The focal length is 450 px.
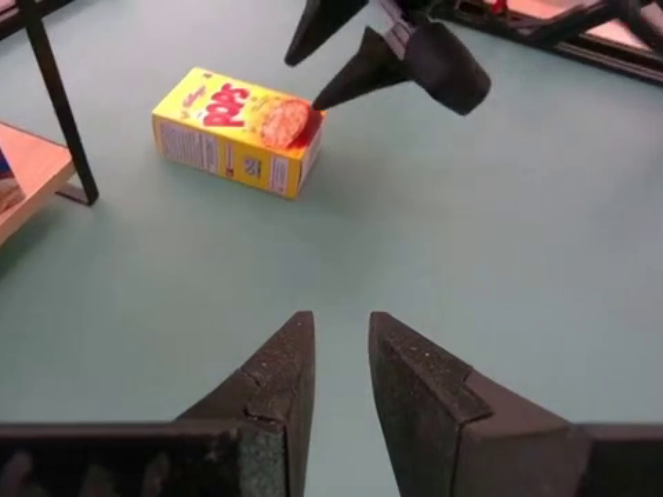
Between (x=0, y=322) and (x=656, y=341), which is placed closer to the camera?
(x=0, y=322)

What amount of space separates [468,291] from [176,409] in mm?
213

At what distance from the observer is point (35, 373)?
9.46 inches

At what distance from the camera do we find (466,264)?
1.130 feet

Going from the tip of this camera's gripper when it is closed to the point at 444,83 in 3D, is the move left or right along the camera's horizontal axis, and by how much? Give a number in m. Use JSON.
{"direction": "right", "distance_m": 0.060}

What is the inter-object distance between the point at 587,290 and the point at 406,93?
0.255m

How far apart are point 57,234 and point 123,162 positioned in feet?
0.268

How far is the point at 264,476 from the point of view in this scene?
0.042 meters

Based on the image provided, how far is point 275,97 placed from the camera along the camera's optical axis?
361 mm

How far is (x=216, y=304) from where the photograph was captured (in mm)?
287

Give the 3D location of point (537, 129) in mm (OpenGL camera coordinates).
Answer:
(209, 121, -469)

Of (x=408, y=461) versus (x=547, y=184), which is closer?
(x=408, y=461)

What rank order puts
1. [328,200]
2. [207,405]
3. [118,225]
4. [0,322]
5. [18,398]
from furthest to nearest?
1. [328,200]
2. [118,225]
3. [0,322]
4. [18,398]
5. [207,405]

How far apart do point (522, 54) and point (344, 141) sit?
302 millimetres

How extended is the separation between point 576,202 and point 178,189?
34.3cm

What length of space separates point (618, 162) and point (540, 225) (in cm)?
14.6

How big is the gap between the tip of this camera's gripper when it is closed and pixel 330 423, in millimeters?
165

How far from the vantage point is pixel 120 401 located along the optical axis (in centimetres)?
24.0

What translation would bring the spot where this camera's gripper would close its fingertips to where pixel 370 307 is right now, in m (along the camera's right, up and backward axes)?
(0.023, -0.020, -0.197)

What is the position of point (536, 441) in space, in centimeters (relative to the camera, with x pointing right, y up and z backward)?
(1.9, -1.8, -4.3)

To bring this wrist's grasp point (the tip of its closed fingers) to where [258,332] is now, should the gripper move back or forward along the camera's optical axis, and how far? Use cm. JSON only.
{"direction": "forward", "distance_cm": 17.1}

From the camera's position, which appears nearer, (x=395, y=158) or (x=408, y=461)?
(x=408, y=461)

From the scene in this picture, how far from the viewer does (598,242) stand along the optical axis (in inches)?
15.12

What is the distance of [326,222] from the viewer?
346 mm

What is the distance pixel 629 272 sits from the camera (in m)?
0.369

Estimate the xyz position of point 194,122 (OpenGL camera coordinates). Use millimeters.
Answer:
(-103, 94, -327)

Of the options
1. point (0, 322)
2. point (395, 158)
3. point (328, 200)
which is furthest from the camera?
point (395, 158)
